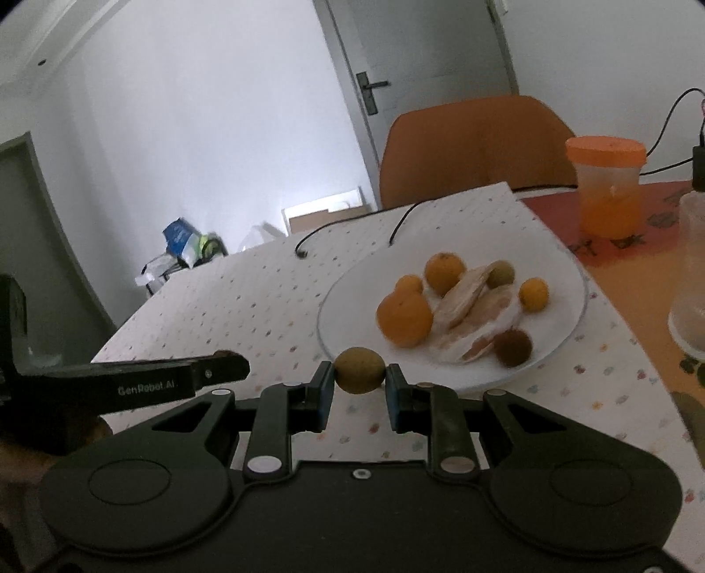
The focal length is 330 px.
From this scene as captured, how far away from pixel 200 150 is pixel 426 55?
54.96 inches

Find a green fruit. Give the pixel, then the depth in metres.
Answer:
(501, 273), 0.265 metres

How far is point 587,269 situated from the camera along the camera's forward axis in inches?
10.82

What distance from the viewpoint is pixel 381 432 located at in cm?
19.9

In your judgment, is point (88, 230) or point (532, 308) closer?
point (532, 308)

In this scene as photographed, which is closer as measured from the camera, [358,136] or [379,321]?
[379,321]

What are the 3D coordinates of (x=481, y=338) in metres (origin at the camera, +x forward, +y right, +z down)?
(0.212, 0.080, 0.032)

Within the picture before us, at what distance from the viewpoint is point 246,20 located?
1266mm

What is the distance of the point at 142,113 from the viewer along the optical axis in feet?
5.098

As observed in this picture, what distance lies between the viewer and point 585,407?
159 millimetres

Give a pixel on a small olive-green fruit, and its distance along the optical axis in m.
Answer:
[359,369], 0.134 m

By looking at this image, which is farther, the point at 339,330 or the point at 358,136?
the point at 358,136

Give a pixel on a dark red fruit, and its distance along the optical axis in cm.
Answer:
(512, 347), 19.4 cm

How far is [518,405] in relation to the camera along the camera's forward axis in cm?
7.9

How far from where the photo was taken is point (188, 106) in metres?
1.544

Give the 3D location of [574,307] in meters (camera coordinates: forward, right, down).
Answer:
(0.189, 0.142, 0.010)

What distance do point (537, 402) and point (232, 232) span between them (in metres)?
2.064

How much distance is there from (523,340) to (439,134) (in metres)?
0.619

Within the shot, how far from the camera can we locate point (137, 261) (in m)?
2.137

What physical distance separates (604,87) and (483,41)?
2.895 ft

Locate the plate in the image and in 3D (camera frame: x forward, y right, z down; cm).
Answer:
(339, 304), at (28.2, -2.0, 1.1)
